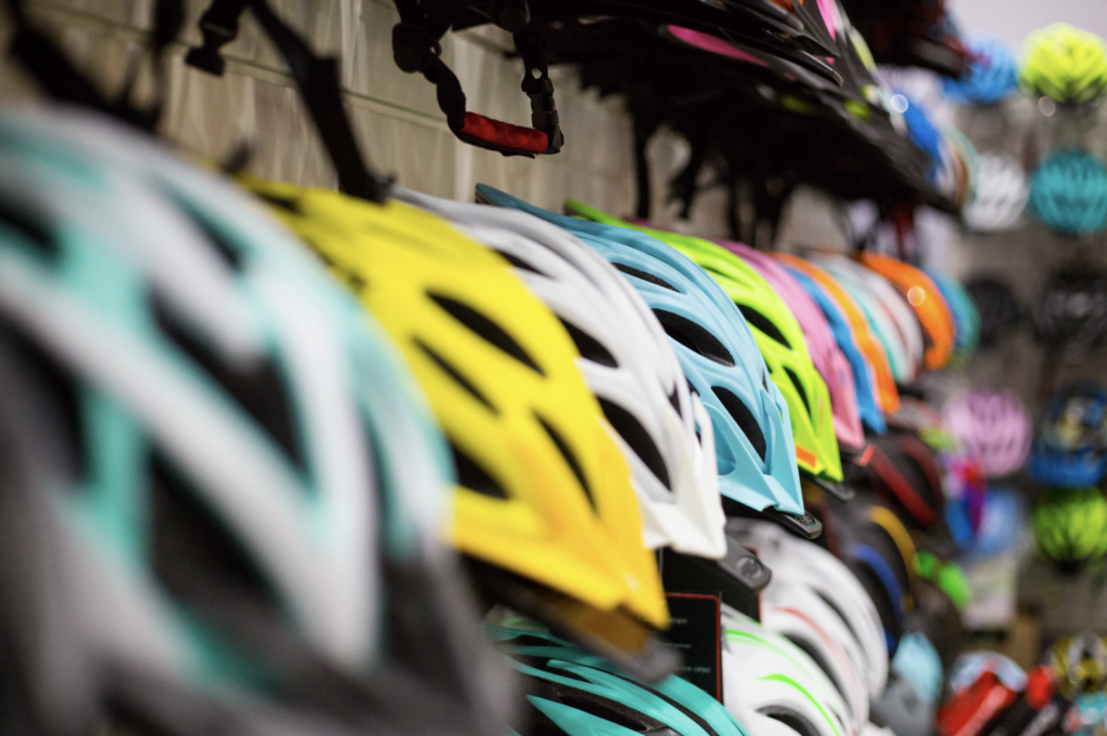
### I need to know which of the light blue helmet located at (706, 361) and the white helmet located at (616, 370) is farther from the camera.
light blue helmet

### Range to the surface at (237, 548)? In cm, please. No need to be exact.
35

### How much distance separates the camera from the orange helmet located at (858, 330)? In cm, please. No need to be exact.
101

